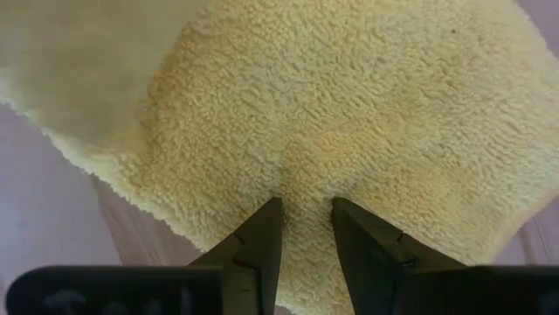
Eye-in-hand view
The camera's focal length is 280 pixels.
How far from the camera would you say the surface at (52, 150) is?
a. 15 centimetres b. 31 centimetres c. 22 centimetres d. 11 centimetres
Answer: d. 11 centimetres
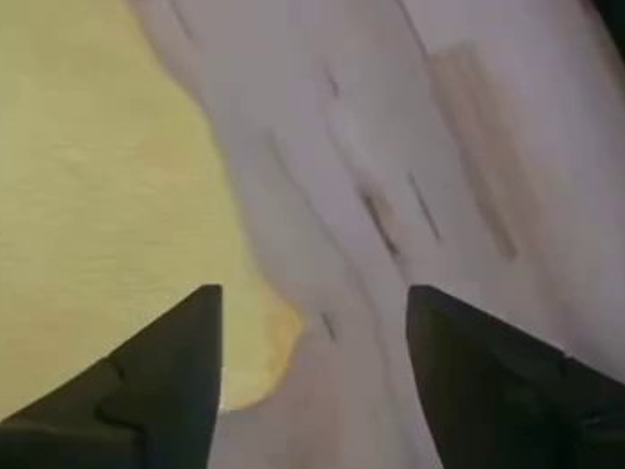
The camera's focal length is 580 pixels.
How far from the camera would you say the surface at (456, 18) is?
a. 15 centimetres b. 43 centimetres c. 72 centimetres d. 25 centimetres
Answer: d. 25 centimetres
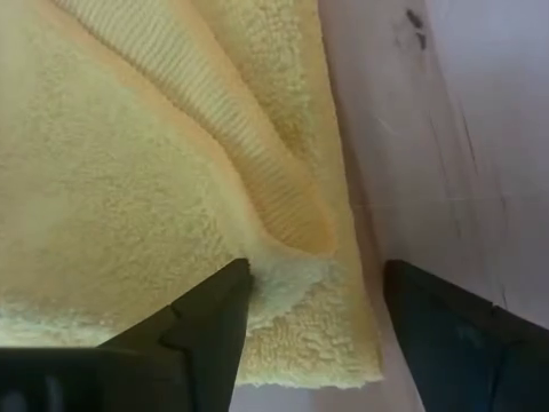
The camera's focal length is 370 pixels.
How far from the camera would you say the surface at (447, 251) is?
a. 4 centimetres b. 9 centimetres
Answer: b. 9 centimetres
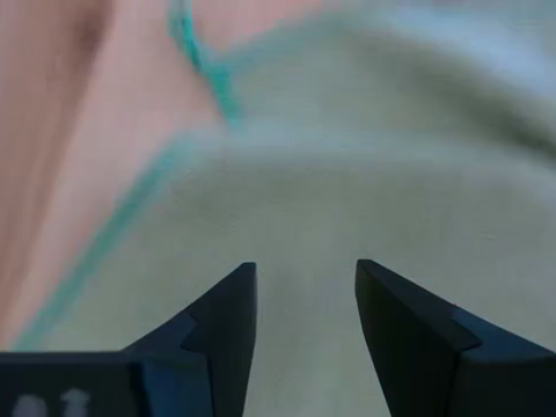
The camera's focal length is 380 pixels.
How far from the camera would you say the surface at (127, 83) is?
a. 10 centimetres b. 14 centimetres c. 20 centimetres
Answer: b. 14 centimetres
